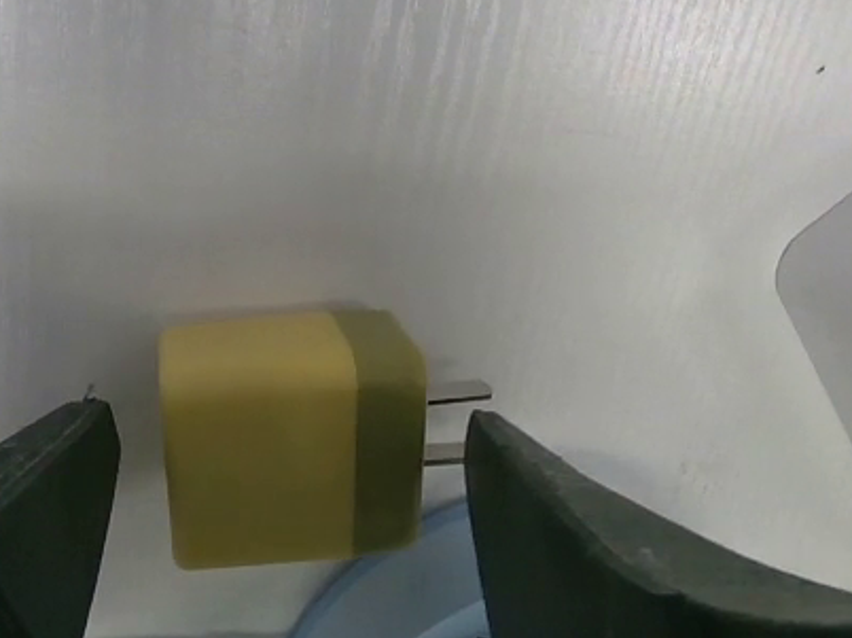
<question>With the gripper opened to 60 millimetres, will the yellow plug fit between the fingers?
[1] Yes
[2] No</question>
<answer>1</answer>
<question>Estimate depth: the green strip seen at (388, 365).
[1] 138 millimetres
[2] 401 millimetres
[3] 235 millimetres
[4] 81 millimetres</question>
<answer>1</answer>
